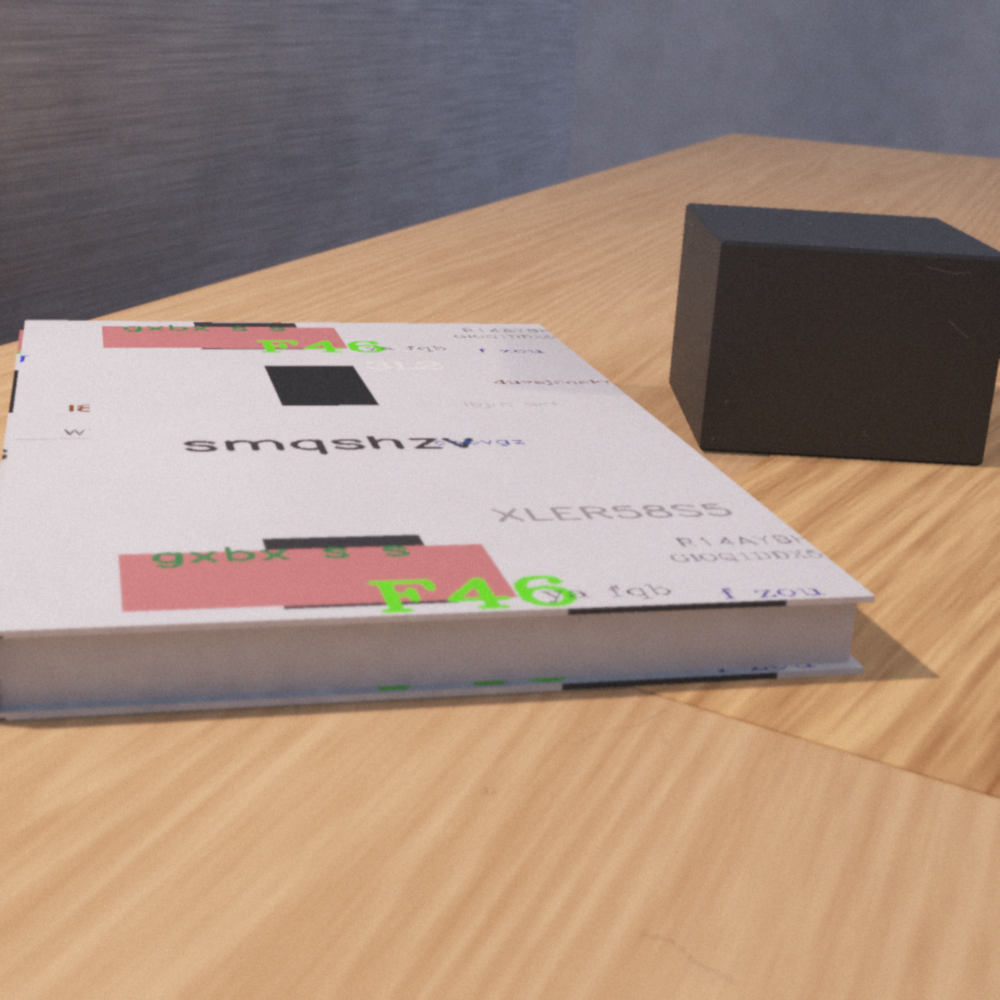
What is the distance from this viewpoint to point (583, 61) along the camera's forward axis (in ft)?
9.640

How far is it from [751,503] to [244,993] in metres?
0.138

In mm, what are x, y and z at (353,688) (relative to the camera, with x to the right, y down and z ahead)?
(-20, 25, 211)

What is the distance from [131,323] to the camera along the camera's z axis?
0.360m

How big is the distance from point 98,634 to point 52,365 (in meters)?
0.133

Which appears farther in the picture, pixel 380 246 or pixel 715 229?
pixel 380 246

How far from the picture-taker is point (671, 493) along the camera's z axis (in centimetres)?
26.4

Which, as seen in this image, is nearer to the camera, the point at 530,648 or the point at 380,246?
the point at 530,648

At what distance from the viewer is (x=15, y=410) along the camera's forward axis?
0.287m

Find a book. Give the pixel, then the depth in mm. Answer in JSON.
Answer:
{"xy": [372, 526], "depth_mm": 240}

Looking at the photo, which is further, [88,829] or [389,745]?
[389,745]

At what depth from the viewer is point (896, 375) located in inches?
12.93

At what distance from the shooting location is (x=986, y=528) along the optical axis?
296 mm

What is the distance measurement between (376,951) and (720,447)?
193mm

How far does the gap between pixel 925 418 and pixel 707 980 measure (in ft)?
0.652

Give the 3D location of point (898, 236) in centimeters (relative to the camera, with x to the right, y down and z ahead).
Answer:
(8.6, -5.7, 34.0)

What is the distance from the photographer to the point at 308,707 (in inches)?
8.20

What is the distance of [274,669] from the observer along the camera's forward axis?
0.682ft
